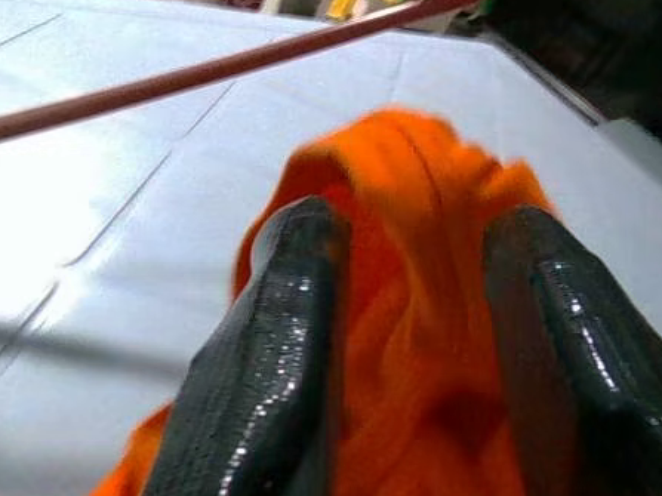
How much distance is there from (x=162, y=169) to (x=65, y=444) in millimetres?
154

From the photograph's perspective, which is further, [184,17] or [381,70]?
[381,70]

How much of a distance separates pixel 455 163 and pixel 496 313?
0.032 metres

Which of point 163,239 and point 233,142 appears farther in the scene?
point 233,142

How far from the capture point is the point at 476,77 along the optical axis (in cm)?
64.3

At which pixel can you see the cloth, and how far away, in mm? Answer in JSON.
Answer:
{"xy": [419, 316], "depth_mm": 106}

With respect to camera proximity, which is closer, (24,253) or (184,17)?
(24,253)

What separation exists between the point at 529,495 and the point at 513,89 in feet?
2.174

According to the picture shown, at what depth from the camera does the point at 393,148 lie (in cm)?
10.7

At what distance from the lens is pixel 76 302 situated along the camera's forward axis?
24.0 centimetres

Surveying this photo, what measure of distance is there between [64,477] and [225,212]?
0.150 m

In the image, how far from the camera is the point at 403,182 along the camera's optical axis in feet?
0.342

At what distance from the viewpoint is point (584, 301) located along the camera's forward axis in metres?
0.067

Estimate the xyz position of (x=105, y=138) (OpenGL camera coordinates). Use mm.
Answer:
(-115, 57, -313)

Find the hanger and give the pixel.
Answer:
[196,71]

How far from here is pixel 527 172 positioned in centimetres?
11.1

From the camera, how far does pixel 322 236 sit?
0.082 metres

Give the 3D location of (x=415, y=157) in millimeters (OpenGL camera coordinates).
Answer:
(15, 16, -106)

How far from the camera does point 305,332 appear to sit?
6.5 cm
